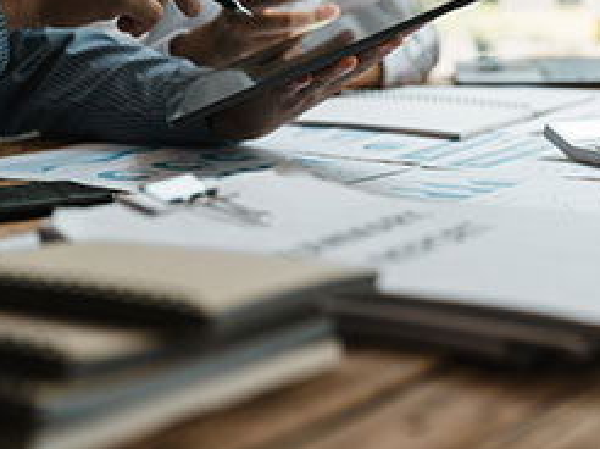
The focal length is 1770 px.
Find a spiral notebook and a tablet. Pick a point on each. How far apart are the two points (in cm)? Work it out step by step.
Spiral notebook: pixel (437, 108), depth ≈ 122.5 cm
Tablet: pixel (328, 45), depth ≈ 102.4 cm
Gap across the image ≈ 7.8 cm
Depth gap = 122.5 - 102.4 = 20.1 cm
Straight-line distance = √(gap across the image² + depth gap²) = √(7.8² + 20.1²) = 21.6 cm
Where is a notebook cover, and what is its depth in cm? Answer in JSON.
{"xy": [145, 286], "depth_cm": 63.9}
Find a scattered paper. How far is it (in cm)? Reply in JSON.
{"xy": [154, 164], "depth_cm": 101.8}
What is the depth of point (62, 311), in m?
0.65
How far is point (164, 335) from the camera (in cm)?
63.1
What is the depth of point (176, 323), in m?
0.63
